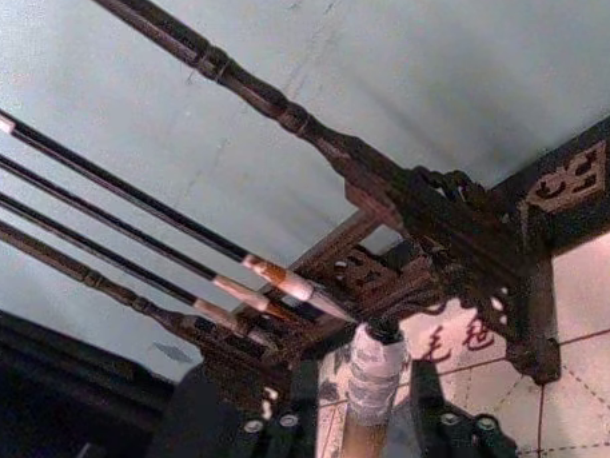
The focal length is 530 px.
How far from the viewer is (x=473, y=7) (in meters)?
0.278

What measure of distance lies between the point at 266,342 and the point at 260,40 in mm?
206

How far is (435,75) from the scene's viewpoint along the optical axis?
32.0cm

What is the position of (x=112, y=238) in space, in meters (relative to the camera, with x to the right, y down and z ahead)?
(-0.220, 0.010, 0.619)

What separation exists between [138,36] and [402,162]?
0.208m

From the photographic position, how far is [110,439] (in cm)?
94.9

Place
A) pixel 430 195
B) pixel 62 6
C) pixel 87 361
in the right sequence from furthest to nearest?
1. pixel 87 361
2. pixel 62 6
3. pixel 430 195

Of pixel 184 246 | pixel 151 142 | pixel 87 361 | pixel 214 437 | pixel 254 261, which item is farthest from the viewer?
pixel 87 361

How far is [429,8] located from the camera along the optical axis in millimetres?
286

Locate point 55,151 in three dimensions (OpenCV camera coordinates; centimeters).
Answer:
(-12.7, -4.0, 27.5)

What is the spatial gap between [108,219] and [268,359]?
6.73 inches

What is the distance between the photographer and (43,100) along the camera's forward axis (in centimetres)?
45.6

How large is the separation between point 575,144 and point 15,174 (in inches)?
13.06

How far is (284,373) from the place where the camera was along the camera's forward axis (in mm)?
441

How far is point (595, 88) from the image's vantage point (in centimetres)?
29.2

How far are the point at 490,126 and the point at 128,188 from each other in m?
0.227

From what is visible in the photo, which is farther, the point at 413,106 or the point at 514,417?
the point at 413,106

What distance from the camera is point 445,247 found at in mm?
244

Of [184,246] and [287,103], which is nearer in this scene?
[287,103]

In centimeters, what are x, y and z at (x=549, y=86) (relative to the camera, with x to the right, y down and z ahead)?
(14.6, -8.5, 30.0)

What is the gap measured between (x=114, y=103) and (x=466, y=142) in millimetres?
281

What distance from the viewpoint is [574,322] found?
0.799 ft

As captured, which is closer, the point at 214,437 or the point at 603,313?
the point at 603,313
